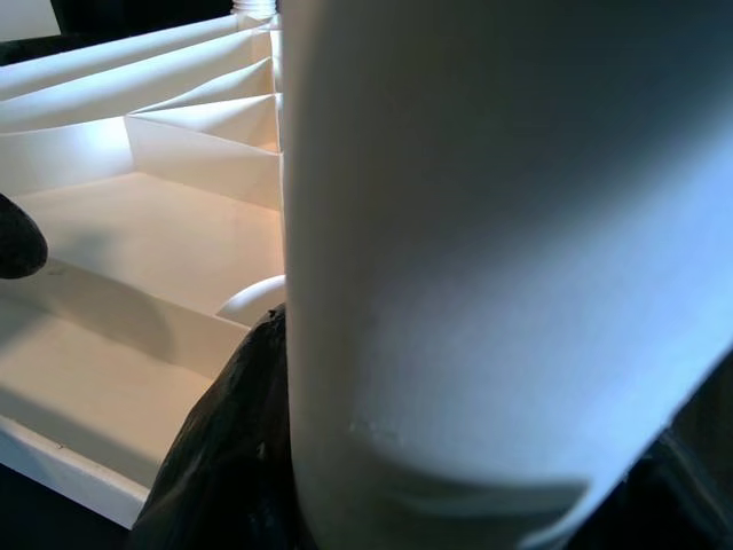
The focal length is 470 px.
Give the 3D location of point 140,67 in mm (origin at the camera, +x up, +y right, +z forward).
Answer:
(144, -161, 327)

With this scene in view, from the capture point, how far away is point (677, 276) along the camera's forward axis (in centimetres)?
4.6

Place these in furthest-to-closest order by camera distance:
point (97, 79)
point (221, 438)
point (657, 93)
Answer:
point (97, 79) > point (221, 438) > point (657, 93)

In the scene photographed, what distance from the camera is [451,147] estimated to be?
40 millimetres

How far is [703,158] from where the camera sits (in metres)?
0.040

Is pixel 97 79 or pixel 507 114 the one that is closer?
pixel 507 114

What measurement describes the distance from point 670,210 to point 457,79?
2.3cm

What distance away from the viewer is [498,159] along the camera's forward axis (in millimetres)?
41

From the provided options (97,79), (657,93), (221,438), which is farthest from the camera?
(97,79)

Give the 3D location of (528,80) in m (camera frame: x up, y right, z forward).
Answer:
(0.015, 0.013, 0.037)

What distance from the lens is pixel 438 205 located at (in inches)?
1.69

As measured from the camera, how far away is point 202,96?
0.290 meters

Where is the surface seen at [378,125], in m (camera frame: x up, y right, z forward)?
(0.013, 0.001, 0.042)

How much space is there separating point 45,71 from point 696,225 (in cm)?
36.2

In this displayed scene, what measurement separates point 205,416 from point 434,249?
0.041m

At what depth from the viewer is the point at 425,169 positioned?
1.64 inches

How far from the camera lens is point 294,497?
61 mm

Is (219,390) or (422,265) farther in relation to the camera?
(219,390)

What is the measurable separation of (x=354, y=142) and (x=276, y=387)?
0.038 meters

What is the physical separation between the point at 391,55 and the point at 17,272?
0.458ft

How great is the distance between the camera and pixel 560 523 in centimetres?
5.8

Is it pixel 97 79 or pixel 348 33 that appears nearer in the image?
pixel 348 33

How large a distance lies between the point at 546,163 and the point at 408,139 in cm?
1.2
